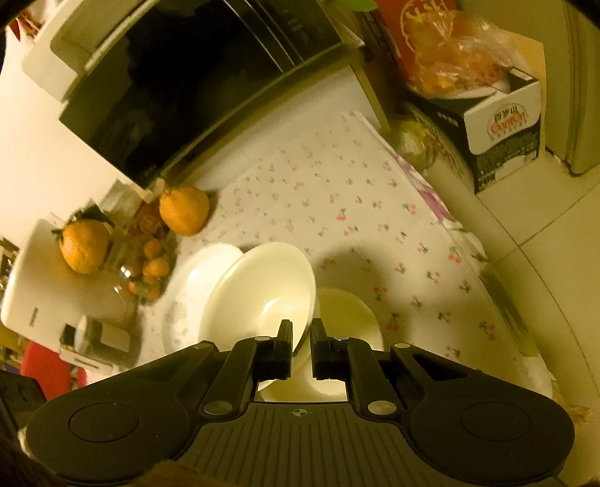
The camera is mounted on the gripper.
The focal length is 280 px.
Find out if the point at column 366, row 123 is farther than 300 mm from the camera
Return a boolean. True
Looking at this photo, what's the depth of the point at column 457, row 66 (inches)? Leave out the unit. 14.9
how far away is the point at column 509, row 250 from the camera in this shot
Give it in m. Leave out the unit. 0.470
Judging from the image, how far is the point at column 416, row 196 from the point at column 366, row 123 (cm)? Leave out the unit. 19.9
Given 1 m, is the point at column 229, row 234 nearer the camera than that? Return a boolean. True
